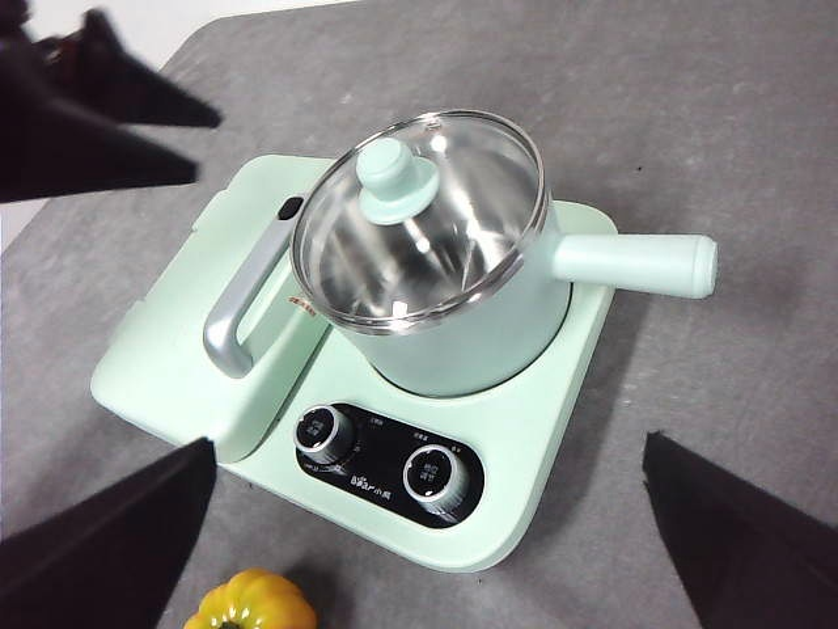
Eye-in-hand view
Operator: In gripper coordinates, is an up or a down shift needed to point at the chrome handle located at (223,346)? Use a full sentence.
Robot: In the gripper's frame, the vertical direction toward the chrome handle located at (223,346) is down.
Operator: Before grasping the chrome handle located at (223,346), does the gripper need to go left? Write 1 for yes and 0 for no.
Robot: 1
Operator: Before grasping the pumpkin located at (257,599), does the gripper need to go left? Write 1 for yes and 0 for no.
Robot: 1
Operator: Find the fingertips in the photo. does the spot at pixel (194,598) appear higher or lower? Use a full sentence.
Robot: In the photo, the spot at pixel (194,598) appears lower than the fingertips.
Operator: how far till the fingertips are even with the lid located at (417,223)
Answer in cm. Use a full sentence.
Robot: Moving straight along its axis, the tool tip reaches the level of the lid located at (417,223) after 22.0 centimetres.
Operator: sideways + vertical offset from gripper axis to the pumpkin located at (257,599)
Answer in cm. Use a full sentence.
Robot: To line the gripper up with the pumpkin located at (257,599) in its own frame, it should move 10.3 centimetres left and 21.6 centimetres down.
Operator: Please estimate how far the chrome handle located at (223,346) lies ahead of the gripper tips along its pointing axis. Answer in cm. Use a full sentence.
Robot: The gripper's remaining advance to be level with the chrome handle located at (223,346) is 24.7 centimetres.
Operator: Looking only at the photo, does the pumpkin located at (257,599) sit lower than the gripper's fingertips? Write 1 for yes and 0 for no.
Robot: 1.
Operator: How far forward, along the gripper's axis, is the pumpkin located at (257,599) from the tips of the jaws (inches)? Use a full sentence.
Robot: The forward offset of the pumpkin located at (257,599) from the gripper's fingertips along the gripper's pointing direction is 6.5 inches.
